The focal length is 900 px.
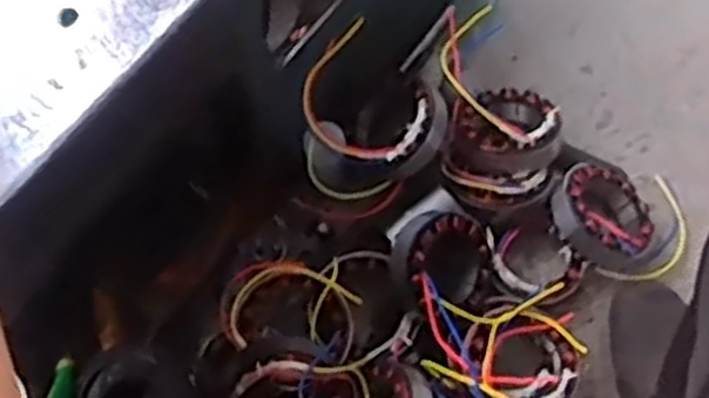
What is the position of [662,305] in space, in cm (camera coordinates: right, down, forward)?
(32.1, 11.1, 93.9)

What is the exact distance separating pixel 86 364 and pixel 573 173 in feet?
1.783

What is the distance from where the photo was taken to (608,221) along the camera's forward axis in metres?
0.988

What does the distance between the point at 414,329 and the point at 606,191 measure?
0.895 ft

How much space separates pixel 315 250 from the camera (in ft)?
3.304

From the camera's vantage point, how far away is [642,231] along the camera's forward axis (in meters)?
0.978

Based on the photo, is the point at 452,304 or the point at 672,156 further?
the point at 672,156

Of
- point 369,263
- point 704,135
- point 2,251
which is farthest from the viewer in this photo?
point 704,135

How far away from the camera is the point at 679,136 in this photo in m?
1.061

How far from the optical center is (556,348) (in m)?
0.914

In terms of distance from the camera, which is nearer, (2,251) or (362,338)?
(2,251)

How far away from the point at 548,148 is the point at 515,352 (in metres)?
0.221

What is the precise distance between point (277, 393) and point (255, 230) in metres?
0.227

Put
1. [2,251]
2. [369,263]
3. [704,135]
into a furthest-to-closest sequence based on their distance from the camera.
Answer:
[704,135] → [369,263] → [2,251]

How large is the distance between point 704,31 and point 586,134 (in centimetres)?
22.2

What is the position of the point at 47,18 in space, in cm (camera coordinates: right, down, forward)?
(-21.2, -12.5, 62.8)

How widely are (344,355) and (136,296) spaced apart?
226mm

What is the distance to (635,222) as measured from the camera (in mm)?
1004

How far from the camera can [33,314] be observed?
2.907 feet

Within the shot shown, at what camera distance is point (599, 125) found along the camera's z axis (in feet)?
3.508

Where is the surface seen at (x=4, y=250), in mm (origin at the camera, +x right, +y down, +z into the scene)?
(-335, 49, 870)

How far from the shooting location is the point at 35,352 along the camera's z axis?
0.885 meters
